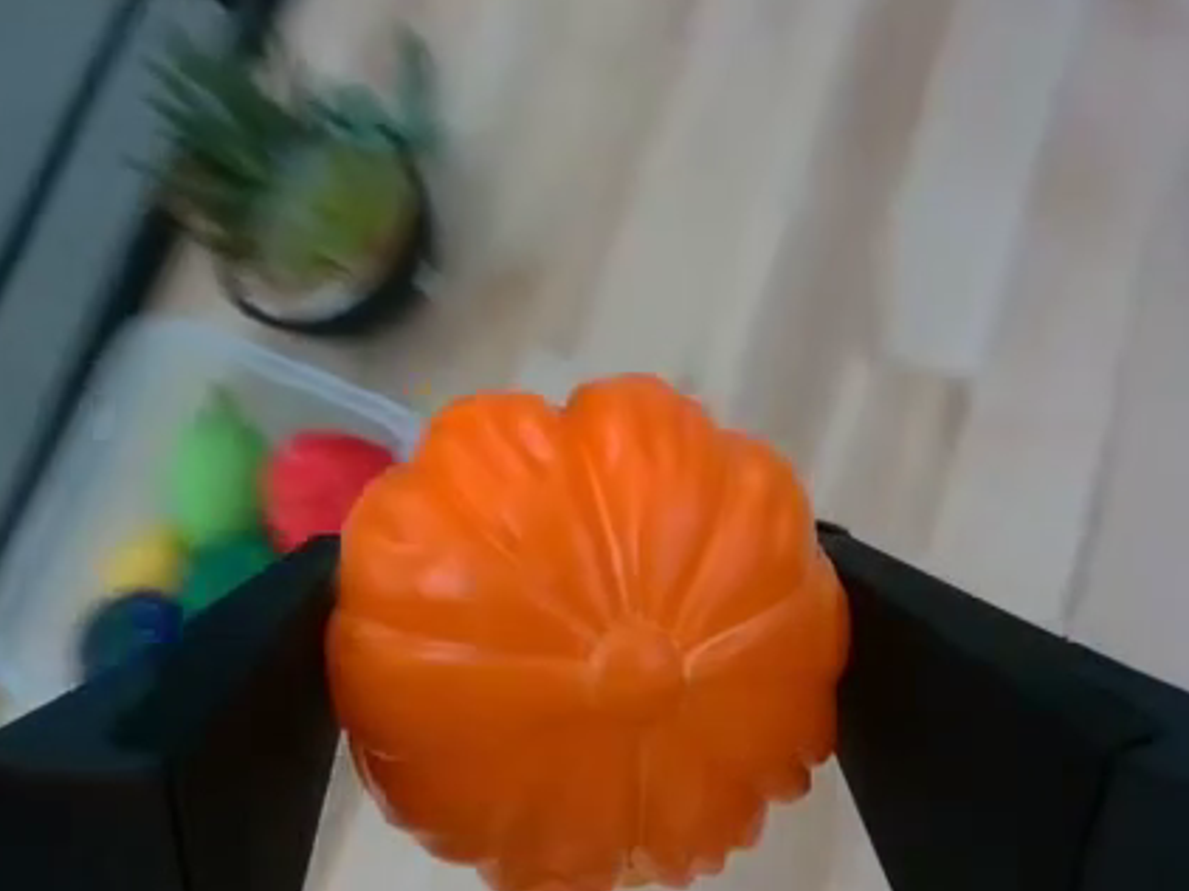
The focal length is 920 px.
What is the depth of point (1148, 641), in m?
0.29
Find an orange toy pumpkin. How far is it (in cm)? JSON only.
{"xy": [587, 638], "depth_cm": 7.7}
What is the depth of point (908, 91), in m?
0.37
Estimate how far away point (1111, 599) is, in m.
0.29
